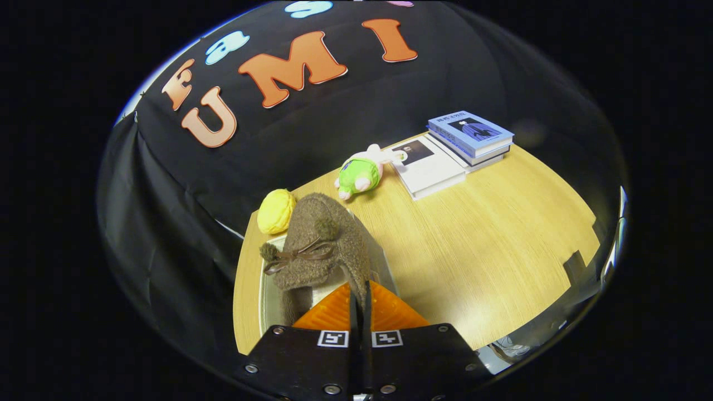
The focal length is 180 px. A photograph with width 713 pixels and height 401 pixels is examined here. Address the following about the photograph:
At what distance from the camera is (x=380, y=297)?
0.369ft

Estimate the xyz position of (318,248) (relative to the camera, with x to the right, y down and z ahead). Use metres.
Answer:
(-0.037, 0.041, 0.152)

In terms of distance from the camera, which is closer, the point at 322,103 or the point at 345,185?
the point at 345,185

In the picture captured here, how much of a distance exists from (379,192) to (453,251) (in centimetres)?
28.2

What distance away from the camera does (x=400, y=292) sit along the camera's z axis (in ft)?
1.044

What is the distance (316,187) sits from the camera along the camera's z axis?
2.216ft

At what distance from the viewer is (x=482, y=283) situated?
10.16 inches

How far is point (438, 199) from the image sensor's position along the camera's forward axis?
0.424m

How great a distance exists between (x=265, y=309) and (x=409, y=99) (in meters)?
0.864

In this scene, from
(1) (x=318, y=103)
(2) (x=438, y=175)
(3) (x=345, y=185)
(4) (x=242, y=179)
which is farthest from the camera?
(4) (x=242, y=179)

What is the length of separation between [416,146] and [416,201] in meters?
0.251

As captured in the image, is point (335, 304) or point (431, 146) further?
point (431, 146)

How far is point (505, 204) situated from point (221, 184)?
3.735ft

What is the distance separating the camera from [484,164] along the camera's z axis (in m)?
0.406

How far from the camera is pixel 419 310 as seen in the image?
0.912 feet

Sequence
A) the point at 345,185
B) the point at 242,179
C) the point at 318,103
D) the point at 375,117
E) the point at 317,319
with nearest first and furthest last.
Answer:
1. the point at 317,319
2. the point at 345,185
3. the point at 318,103
4. the point at 375,117
5. the point at 242,179

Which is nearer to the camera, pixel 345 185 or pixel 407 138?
pixel 345 185

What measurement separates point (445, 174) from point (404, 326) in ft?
1.408

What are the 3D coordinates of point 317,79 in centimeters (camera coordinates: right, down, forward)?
(-16.2, -53.8, 49.5)

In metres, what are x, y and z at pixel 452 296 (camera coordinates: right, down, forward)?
(0.167, 0.186, 0.269)

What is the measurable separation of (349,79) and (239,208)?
3.029 feet

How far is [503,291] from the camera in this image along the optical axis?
224mm

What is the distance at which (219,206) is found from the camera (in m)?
0.823
